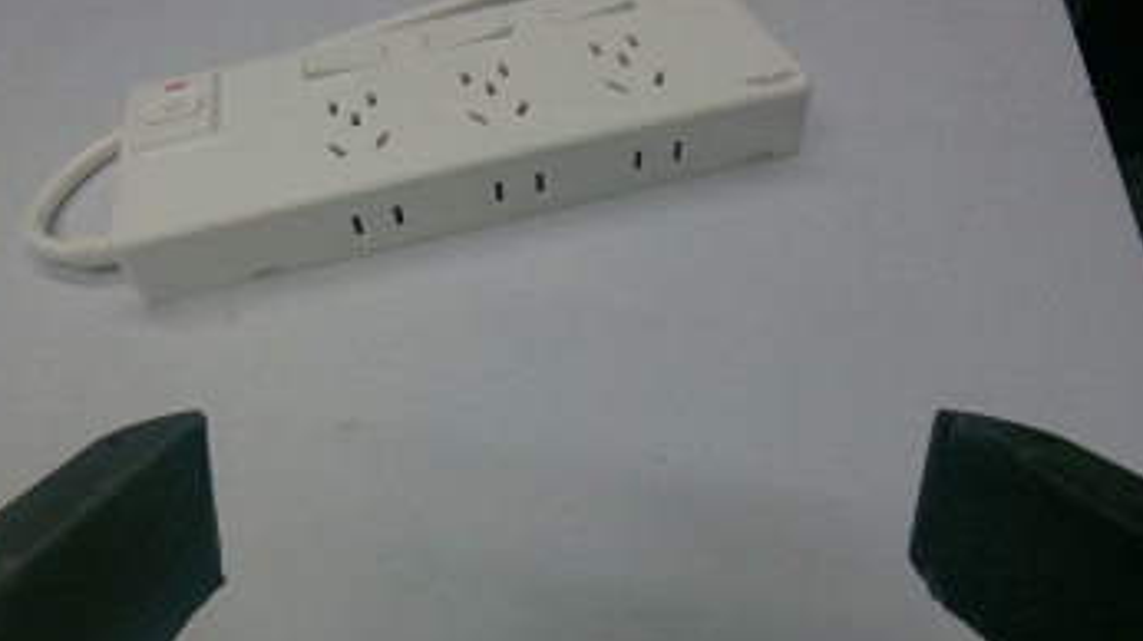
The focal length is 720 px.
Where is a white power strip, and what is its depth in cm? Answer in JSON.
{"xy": [414, 133], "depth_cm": 21.7}
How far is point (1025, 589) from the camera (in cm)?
7.6
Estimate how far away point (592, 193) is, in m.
0.223
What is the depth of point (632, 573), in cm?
15.4
